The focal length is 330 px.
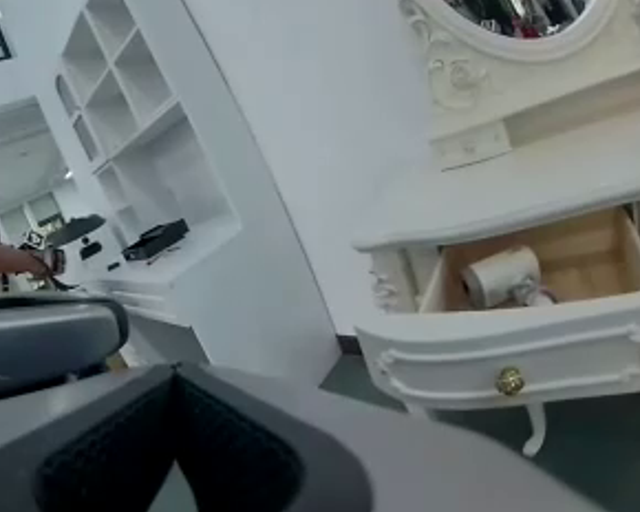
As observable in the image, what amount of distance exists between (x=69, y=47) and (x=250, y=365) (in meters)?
1.654

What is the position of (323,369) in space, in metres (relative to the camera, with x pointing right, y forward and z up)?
(0.030, 1.522, -0.497)

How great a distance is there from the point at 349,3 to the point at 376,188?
1.819ft

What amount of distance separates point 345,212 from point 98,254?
1659mm

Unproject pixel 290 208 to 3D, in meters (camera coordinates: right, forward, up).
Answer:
(-0.111, 1.320, 0.184)

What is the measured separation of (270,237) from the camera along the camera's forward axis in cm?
125.9

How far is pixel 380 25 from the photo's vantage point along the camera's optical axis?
31.94 inches

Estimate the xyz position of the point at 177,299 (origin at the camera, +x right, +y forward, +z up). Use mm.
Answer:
(-419, 957, -143)

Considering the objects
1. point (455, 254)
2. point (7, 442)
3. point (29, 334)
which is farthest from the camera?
point (455, 254)

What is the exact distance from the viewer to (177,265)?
3.418ft

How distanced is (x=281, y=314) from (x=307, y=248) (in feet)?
0.925

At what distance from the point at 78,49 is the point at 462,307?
1.780 meters

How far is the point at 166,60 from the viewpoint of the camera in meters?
0.918

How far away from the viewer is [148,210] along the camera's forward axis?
1.510 meters

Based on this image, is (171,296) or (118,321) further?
(171,296)

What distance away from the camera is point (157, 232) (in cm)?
135.9

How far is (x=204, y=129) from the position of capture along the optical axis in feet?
3.390

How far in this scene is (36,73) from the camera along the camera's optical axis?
68.73 inches

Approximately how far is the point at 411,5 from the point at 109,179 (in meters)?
1.584

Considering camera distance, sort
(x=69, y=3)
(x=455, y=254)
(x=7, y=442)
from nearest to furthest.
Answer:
(x=7, y=442) < (x=455, y=254) < (x=69, y=3)

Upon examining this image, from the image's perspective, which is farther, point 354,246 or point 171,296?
point 171,296

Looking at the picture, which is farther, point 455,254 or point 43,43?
point 43,43

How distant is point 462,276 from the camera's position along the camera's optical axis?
0.572 m
